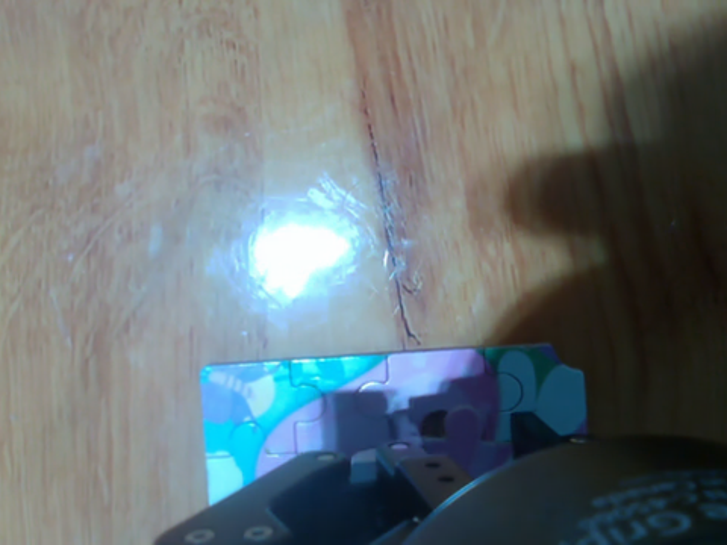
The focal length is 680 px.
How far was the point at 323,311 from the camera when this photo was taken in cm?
22.0

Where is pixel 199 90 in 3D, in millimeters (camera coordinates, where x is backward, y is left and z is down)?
(-219, 53, -59)

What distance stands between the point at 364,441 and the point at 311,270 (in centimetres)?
5.7

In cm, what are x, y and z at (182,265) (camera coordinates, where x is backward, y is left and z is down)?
(-22.2, 5.9, -0.2)

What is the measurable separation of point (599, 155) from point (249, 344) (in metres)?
0.125

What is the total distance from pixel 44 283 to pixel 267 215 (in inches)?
3.07

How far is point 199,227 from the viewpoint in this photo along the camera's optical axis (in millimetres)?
221

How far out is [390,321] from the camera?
0.219 metres

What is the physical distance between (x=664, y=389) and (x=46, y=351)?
7.83 inches

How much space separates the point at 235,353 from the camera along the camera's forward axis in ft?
0.729

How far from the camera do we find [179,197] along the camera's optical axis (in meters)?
0.221

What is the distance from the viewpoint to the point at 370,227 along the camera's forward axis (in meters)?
0.218

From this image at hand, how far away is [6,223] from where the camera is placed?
0.225m

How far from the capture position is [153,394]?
224 millimetres

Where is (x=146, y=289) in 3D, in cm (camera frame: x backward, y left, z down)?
(-22.3, 7.1, 0.6)

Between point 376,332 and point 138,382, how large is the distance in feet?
0.264

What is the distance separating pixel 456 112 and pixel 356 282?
0.062 m

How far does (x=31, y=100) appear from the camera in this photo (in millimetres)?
223
